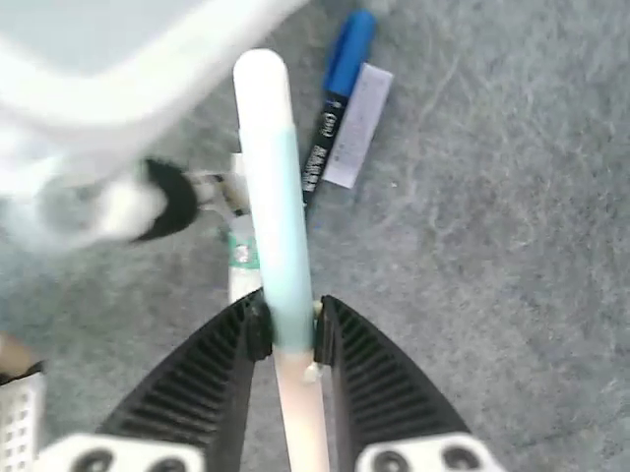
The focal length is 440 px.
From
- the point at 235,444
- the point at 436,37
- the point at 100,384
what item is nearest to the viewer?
the point at 235,444

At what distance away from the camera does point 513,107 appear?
9.20 inches

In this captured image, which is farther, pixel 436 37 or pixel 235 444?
pixel 436 37

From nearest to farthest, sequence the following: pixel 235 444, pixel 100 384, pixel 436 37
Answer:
pixel 235 444, pixel 436 37, pixel 100 384

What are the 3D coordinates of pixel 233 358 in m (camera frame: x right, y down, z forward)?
(-0.021, 0.028, 0.101)

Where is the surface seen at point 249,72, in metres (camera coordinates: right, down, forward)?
(-0.016, -0.036, 0.096)

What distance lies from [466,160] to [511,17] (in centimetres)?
7.4

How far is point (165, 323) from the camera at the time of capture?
25.1 centimetres

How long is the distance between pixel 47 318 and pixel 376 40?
0.765 feet

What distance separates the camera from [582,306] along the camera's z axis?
25.3cm

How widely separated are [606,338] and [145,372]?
267 millimetres

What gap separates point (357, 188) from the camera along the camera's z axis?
23.9cm

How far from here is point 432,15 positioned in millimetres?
225

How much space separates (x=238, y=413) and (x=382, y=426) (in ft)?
0.104

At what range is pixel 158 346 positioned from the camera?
25.3cm

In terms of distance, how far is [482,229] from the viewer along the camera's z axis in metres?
0.244

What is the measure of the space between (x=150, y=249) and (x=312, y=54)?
0.442 ft

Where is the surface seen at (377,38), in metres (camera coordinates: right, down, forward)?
(0.027, -0.100, 0.226)

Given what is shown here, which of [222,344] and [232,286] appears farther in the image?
[232,286]

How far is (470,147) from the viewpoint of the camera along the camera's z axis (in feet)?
0.775

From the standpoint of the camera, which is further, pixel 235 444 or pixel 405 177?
pixel 405 177

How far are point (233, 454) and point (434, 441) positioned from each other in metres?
0.040

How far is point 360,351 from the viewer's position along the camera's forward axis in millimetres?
106
